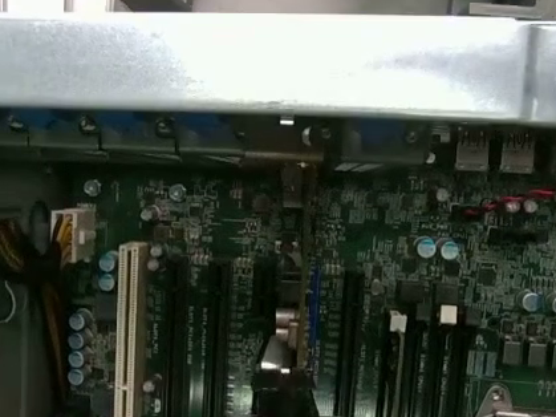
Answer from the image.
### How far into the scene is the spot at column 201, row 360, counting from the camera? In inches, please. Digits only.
9.8

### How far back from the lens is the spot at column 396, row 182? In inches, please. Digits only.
9.4

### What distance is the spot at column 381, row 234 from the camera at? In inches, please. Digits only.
9.4

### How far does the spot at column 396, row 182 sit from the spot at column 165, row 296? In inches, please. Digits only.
4.7

